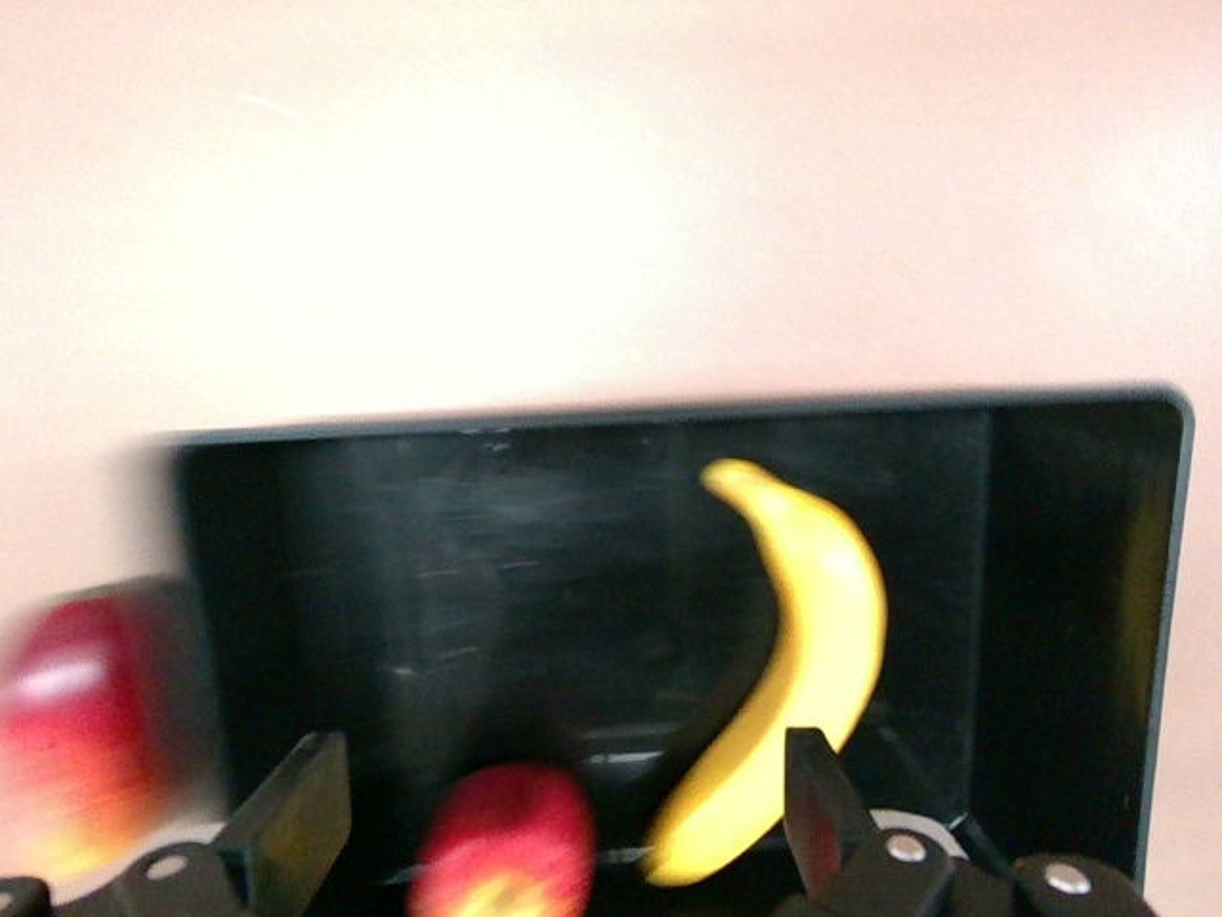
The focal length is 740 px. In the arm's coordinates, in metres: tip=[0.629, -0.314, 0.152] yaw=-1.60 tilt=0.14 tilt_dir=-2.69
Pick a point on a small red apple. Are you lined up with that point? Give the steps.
Small red apple: pixel (506, 845)
Spot straight below the gripper: (569, 530)
Error right in the picture ≈ -0.029 m
Error up in the picture ≈ -0.112 m
Picture right, in the arm's axes = (cos(yaw), sin(yaw)) = (cos(-1.60), sin(-1.60)) = (-0.029, -1.000)
Picture up, in the arm's axes = (-sin(yaw), cos(yaw)) = (1.000, -0.029)
Move = error right × picture right + error up × picture up = -0.029 × (-0.029, -1.000) + (-0.112) × (1.000, -0.029) = (-0.111, 0.032) m
New position = tip + move = (0.629, -0.314) + (-0.111, 0.032) = (0.518, -0.282) m
Distance to move = √((-0.111)² + 0.032²) = 0.116 m
Lined up (within 0.02 m)? 0.116 ≥ 0.02, so no
